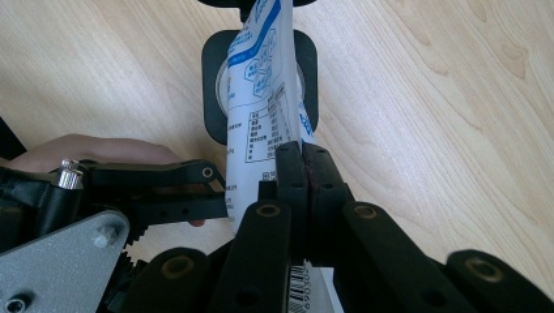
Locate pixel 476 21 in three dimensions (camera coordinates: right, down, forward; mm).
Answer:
(189, -128, 267)

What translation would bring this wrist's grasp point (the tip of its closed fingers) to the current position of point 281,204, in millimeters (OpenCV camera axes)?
(-8, 6, -38)

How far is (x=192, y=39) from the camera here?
0.26 metres

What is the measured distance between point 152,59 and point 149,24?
31 millimetres

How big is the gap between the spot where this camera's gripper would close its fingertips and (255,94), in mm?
57

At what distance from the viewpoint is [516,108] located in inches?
10.85

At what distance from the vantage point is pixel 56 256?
0.246 ft

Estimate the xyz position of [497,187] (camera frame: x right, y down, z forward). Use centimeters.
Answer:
(22.0, 3.1, 28.1)

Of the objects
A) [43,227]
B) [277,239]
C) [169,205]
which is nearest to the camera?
[277,239]

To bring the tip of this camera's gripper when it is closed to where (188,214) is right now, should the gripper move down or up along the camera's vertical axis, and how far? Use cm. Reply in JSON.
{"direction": "down", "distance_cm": 2.1}

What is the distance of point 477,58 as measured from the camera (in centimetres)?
27.0

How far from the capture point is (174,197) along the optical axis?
13.8cm

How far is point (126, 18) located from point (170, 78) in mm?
65

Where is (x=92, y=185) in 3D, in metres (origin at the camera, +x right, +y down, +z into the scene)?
(-0.079, 0.013, 0.121)

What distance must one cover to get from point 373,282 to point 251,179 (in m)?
0.09

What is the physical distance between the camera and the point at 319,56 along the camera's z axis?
262mm

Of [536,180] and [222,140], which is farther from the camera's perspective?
[536,180]

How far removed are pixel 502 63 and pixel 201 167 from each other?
30.3cm

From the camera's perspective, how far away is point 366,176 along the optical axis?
273 millimetres

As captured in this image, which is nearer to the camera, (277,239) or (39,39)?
(277,239)

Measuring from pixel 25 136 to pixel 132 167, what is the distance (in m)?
0.20

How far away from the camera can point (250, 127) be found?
5.72 inches

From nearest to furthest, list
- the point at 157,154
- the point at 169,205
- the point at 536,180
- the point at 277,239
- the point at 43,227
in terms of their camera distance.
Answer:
the point at 277,239 < the point at 43,227 < the point at 169,205 < the point at 157,154 < the point at 536,180

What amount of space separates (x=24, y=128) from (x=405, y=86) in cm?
35.2

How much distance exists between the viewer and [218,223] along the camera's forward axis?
0.882 ft

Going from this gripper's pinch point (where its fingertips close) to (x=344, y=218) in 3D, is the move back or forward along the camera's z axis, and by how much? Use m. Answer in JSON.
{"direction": "back", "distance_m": 0.041}

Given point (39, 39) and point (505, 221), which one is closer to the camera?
point (39, 39)
